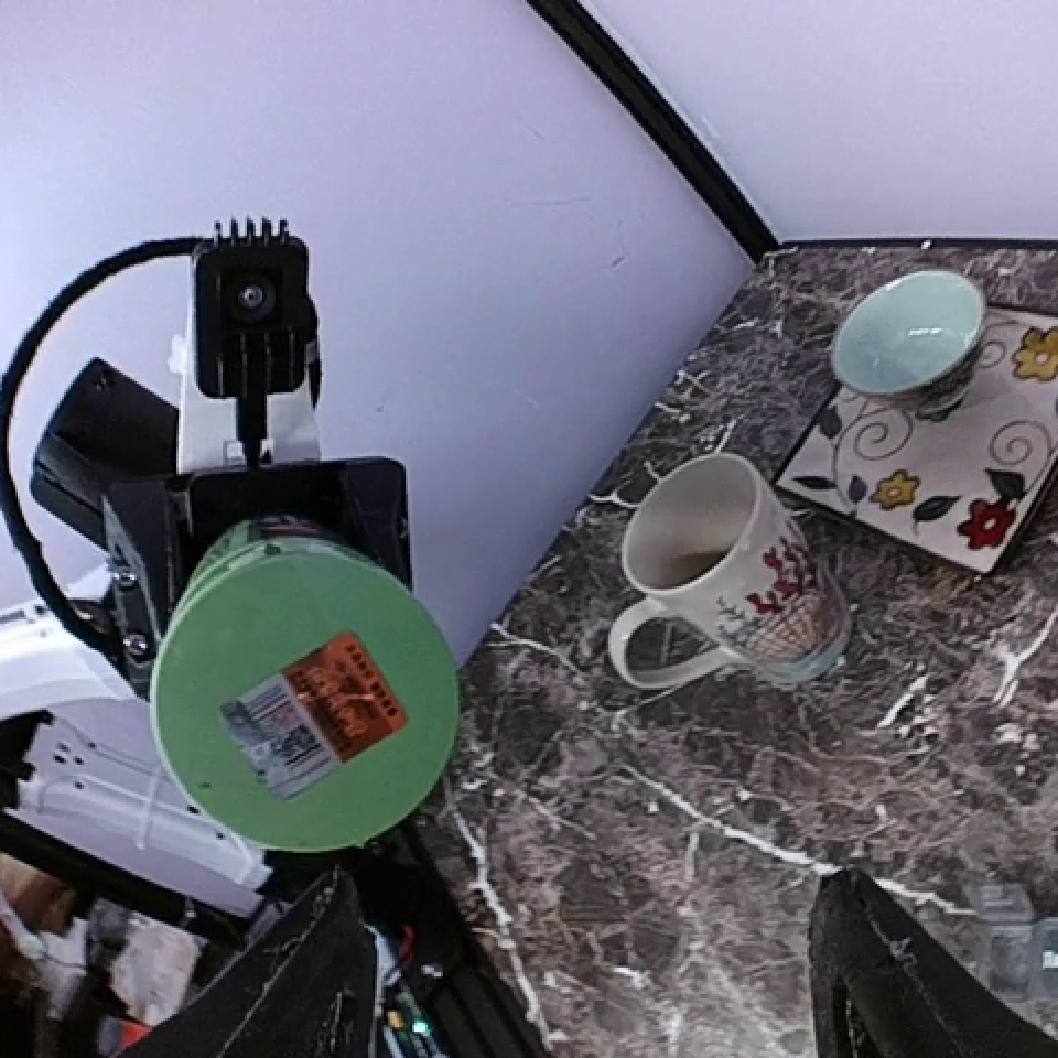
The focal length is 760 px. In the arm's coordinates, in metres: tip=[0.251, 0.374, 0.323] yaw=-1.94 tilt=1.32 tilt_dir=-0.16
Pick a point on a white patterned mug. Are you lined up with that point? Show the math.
White patterned mug: pixel (735, 589)
Going straight down, the gripper lands at: (1009, 1019)
Offset right in the picture ≈ -0.061 m
Offset up in the picture ≈ 0.227 m
Picture right, in the arm's axes = (cos(yaw), sin(yaw)) = (cos(-1.94), sin(-1.94)) = (-0.361, -0.933)
Picture up, in the arm's axes = (-sin(yaw), cos(yaw)) = (0.933, -0.361)
Move = offset right * picture right + offset up * picture up = -0.061 * (-0.361, -0.933) + 0.227 * (0.933, -0.361) = (0.234, -0.025) m
New position = tip + move = (0.251, 0.374) + (0.234, -0.025) = (0.485, 0.349) m
Distance to move = sqrt(0.234^2 + (-0.025)^2) = 0.235 m
Lined up (within 0.02 m)? 0.235 >= 0.02, so no
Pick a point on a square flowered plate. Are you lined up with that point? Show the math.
Square flowered plate: pixel (955, 483)
Going straight down, the gripper lands at: (1009, 1019)
Offset right in the picture ≈ 0.065 m (measured parallel to the ground, though from here the point appears left of the landing spot)
Offset up in the picture ≈ 0.317 m
Picture right, in the arm's axes = (cos(yaw), sin(yaw)) = (cos(-1.94), sin(-1.94)) = (-0.361, -0.933)
Picture up, in the arm's axes = (-sin(yaw), cos(yaw)) = (0.933, -0.361)
Move = offset right * picture right + offset up * picture up = 0.065 * (-0.361, -0.933) + 0.317 * (0.933, -0.361) = (0.272, -0.175) m
New position = tip + move = (0.251, 0.374) + (0.272, -0.175) = (0.523, 0.199) m
Distance to move = sqrt(0.272^2 + (-0.175)^2) = 0.323 m
Lined up (within 0.02 m)? 0.323 >= 0.02, so no
